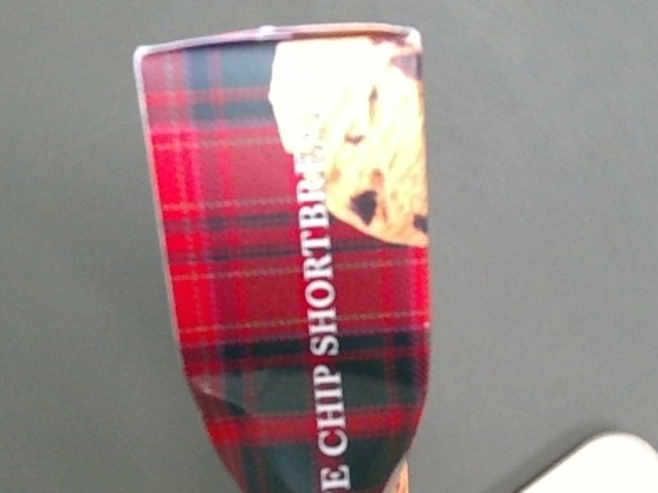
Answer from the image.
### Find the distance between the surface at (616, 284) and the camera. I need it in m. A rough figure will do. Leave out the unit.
0.43

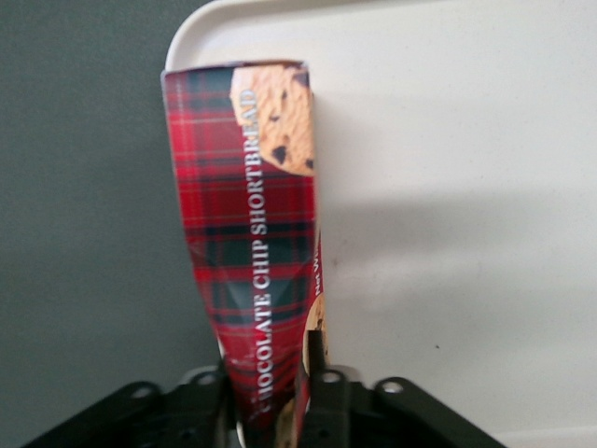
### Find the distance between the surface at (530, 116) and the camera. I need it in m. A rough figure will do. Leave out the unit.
0.18

